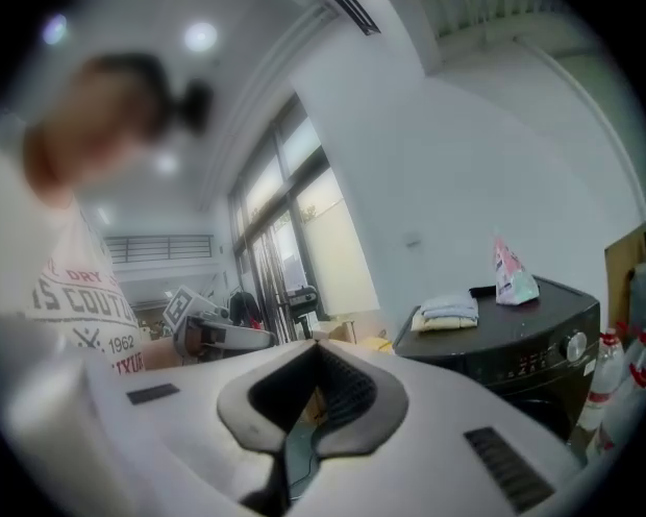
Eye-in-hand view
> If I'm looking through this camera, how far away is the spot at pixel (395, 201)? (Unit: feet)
Somewhere near 3.3 ft.
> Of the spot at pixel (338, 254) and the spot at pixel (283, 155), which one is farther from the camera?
The spot at pixel (283, 155) lies farther out.
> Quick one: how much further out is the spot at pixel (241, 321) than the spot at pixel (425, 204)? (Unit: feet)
5.3 ft more distance.
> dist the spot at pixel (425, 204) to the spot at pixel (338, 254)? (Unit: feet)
3.4 ft or so.
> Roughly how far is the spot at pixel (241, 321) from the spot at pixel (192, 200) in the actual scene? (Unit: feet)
Roughly 12.5 ft.
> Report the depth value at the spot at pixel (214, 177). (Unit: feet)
Depth: 10.6 ft.
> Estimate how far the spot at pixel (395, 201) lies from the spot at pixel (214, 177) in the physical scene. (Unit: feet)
roughly 13.9 ft
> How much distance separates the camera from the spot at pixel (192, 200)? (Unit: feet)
11.9 ft or so.
